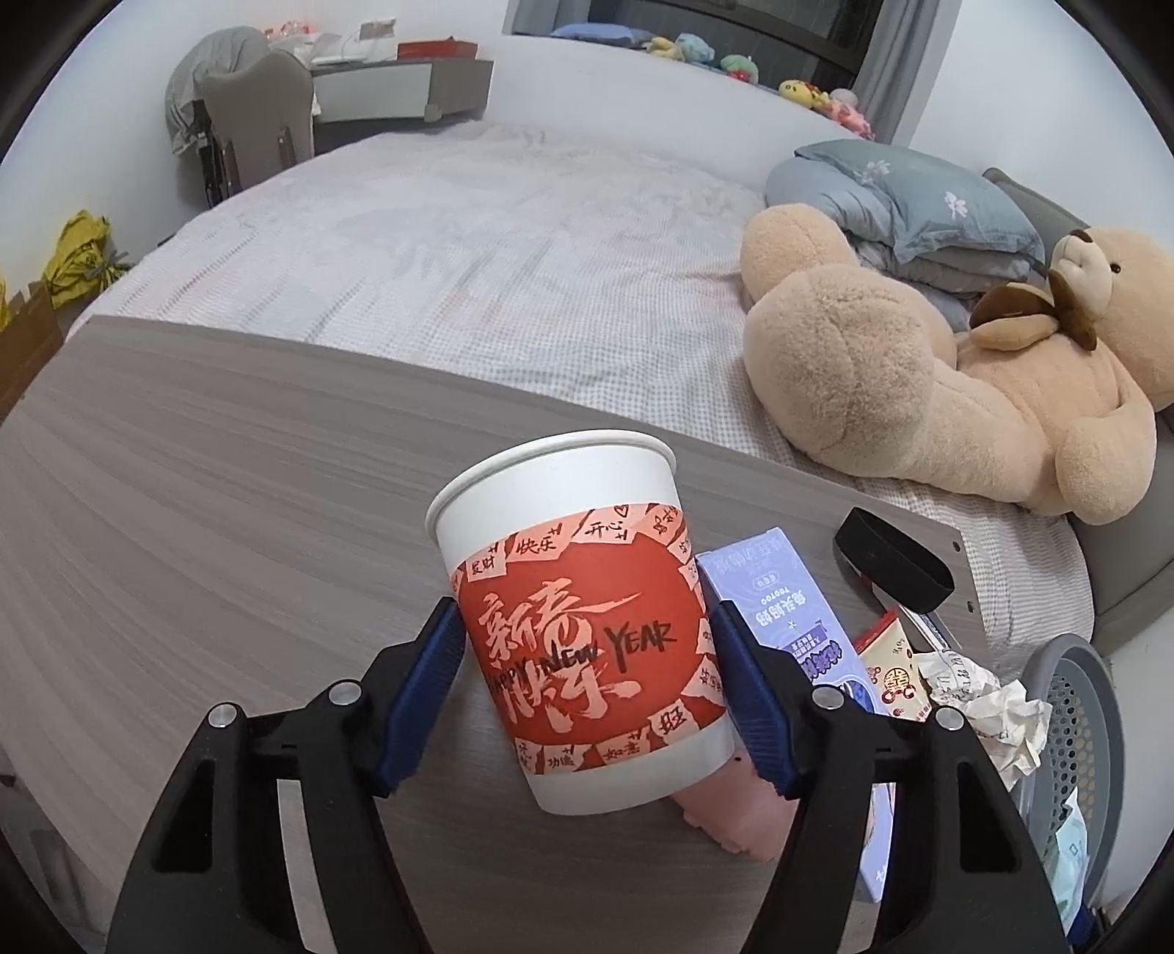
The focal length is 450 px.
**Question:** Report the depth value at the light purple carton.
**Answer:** The distance from the camera to the light purple carton is 15.1 centimeters.

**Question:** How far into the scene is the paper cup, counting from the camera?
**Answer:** Looking through the camera, the paper cup is about 9.3 centimeters away.

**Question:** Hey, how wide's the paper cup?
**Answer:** A grasp on the paper cup requires a jaw opening of about 5.5 centimeters.

